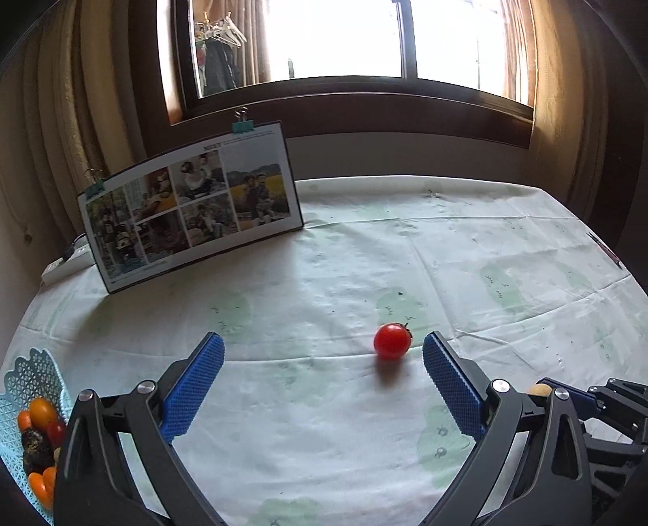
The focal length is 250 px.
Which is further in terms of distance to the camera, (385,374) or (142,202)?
(142,202)

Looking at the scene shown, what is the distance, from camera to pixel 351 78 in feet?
1.952

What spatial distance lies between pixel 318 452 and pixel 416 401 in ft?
0.241

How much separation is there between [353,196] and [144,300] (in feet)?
1.084

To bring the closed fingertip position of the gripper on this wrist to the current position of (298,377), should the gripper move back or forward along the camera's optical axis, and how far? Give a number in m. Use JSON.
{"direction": "forward", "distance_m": 0.037}

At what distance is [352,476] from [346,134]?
0.679 metres

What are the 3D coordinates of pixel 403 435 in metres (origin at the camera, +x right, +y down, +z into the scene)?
(0.052, 0.108, 0.126)

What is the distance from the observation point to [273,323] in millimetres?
207

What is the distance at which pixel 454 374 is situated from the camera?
0.077 meters

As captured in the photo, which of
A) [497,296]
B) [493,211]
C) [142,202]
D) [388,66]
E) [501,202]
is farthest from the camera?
[388,66]

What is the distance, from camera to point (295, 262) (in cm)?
26.9

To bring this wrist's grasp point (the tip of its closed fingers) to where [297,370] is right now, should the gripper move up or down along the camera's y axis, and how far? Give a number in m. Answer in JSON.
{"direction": "down", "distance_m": 0.042}

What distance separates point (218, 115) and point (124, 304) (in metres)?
0.554

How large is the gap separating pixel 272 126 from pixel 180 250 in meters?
0.191

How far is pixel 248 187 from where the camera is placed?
28.4cm

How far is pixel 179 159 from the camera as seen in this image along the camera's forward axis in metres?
0.242

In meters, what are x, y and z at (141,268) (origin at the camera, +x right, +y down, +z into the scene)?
(-0.231, 0.004, 0.260)

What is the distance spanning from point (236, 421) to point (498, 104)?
1.086m

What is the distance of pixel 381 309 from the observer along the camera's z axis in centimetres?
21.1

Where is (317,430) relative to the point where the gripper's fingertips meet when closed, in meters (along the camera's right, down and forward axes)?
(-0.002, 0.071, 0.004)

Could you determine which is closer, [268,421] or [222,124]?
[268,421]

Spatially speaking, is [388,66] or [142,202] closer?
[142,202]

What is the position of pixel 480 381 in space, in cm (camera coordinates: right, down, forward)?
(5.6, 4.1, 6.8)

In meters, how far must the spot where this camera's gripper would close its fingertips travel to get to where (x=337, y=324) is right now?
0.074

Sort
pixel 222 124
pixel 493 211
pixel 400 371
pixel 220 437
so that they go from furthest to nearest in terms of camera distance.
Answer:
pixel 222 124 → pixel 493 211 → pixel 400 371 → pixel 220 437

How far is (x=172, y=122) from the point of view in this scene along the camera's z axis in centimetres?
54.1

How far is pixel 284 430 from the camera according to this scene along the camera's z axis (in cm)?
13.5
